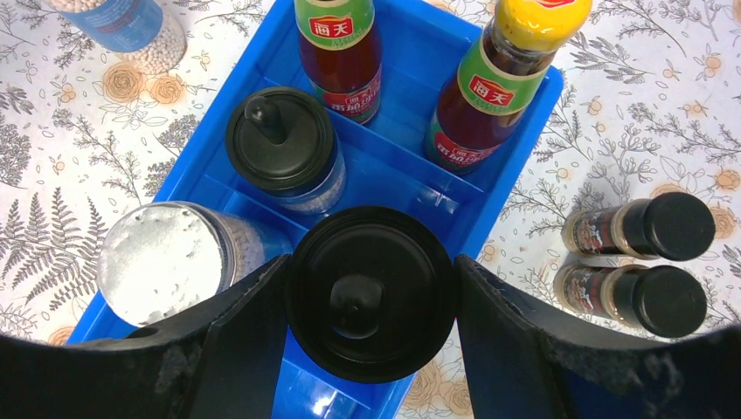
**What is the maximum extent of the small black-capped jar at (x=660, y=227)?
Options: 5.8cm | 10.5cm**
10.5cm

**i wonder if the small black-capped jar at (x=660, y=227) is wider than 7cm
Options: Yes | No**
No

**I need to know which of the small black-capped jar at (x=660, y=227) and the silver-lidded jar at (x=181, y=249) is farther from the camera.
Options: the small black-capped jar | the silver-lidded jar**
the small black-capped jar

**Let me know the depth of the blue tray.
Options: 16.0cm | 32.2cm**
32.2cm

